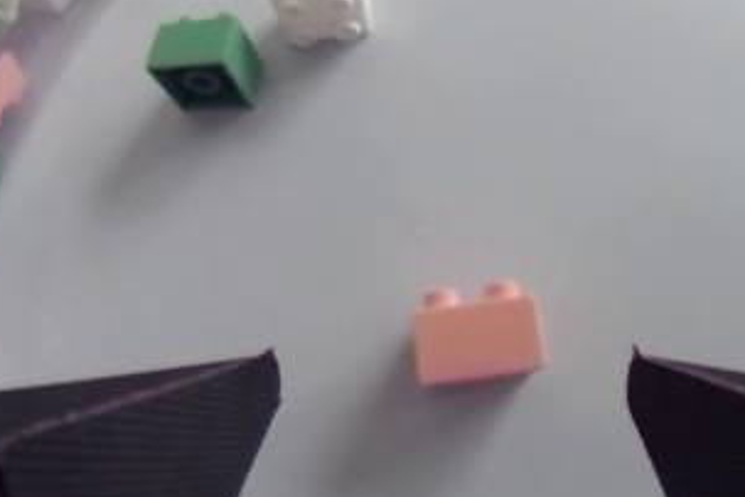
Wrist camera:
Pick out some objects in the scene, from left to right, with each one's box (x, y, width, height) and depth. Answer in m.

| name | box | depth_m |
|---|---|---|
| green toy brick | [148, 12, 115, 99] | 0.163 |
| pink toy brick | [413, 280, 133, 106] | 0.135 |

